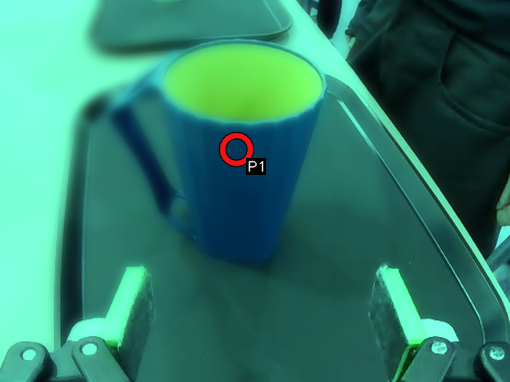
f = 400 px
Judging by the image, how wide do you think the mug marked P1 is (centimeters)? 10.3 centimeters.
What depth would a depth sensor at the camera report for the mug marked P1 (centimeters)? 16.7 centimeters.
